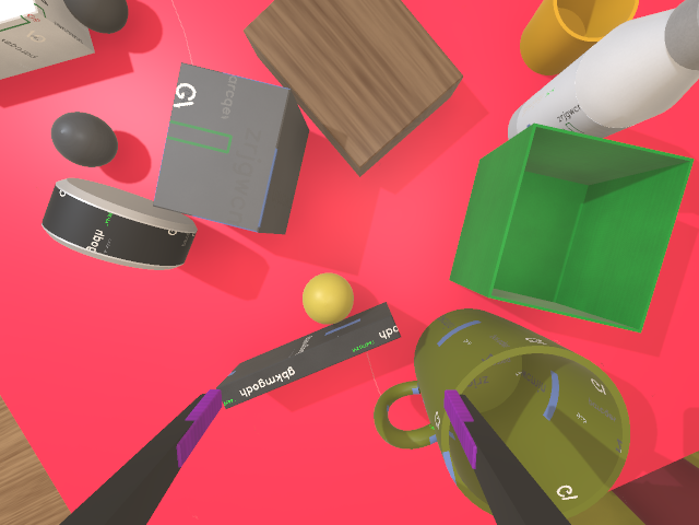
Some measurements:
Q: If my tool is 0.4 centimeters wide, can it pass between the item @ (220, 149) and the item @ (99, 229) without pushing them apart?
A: Yes
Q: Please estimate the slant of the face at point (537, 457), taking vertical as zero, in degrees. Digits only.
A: 1
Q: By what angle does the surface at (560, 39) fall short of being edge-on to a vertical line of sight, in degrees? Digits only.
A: 4
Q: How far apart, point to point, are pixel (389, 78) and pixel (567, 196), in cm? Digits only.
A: 16.8
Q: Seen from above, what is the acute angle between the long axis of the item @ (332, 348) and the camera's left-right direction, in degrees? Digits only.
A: 23
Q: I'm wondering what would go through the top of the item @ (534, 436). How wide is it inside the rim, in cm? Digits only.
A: 8.9
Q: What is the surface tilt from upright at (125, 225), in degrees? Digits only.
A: 56
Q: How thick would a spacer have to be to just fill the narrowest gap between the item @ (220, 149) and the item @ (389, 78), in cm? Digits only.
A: 0.6
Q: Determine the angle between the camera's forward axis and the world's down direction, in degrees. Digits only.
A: 4
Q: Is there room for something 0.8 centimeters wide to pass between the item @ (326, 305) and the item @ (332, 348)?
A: No
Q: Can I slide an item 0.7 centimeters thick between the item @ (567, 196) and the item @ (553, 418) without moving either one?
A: Yes
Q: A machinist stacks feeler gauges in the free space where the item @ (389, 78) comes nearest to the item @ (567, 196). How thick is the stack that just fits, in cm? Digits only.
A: 5.2
